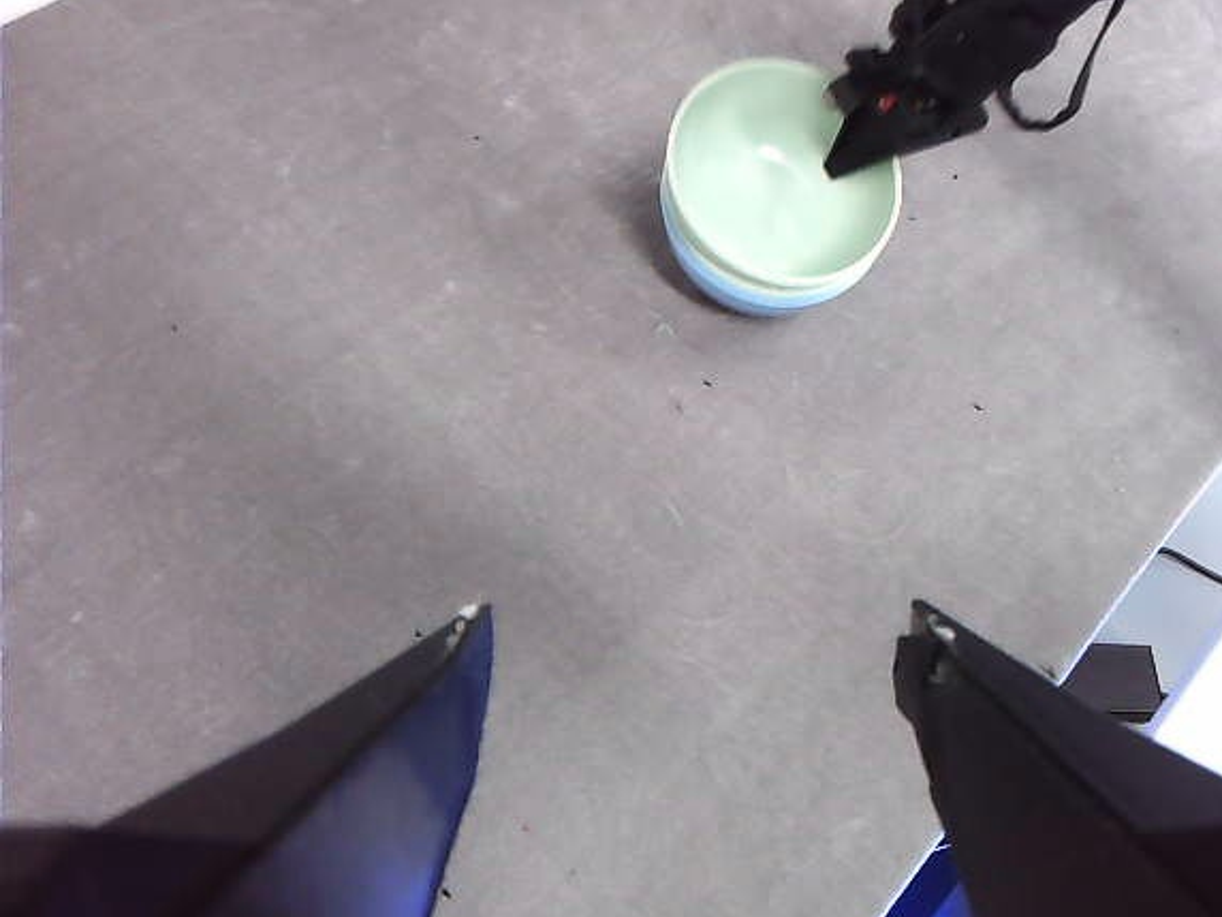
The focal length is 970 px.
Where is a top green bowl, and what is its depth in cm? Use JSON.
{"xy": [753, 193], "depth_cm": 58.0}
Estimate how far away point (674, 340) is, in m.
0.596
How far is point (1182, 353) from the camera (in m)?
0.634
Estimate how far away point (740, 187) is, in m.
0.578
